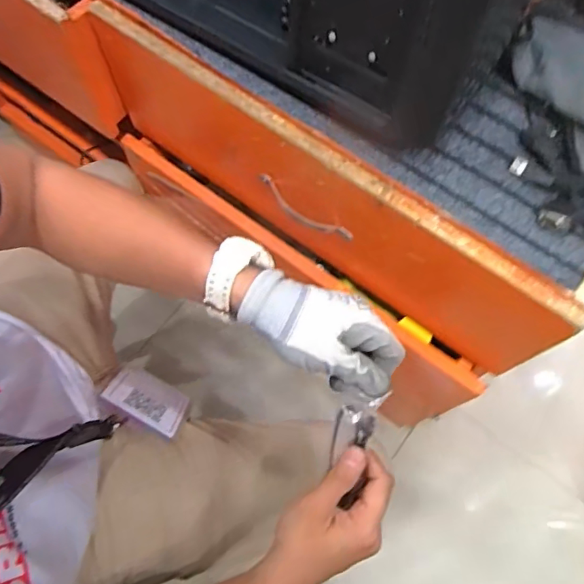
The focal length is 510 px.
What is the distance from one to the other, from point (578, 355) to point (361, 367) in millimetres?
1208

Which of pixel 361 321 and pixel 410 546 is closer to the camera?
pixel 361 321

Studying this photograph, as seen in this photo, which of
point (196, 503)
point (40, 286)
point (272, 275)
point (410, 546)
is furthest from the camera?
point (410, 546)

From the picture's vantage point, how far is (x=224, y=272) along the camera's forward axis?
1.400 ft

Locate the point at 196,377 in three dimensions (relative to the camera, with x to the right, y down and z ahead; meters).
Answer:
(-0.217, 0.195, 1.171)

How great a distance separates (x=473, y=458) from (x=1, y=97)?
4.438 feet

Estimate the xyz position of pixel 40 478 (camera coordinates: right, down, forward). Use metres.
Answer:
(-0.190, 0.140, 0.387)

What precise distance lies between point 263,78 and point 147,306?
2.609ft

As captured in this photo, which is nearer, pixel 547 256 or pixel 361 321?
pixel 361 321

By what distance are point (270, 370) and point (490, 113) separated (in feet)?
2.449

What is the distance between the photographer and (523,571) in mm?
1043

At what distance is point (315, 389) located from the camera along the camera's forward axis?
1.072 m

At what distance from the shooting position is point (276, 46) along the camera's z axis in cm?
52.4

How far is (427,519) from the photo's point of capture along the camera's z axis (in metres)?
1.065

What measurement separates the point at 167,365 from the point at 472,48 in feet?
3.203

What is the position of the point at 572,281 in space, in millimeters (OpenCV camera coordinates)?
(253, -9, 464)

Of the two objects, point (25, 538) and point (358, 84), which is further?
point (358, 84)

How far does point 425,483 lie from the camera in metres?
1.096

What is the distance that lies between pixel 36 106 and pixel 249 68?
84.3 centimetres

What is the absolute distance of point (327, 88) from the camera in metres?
0.496

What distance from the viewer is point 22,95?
1144mm

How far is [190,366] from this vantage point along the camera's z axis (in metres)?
1.182

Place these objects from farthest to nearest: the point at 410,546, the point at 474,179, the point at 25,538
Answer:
1. the point at 410,546
2. the point at 474,179
3. the point at 25,538
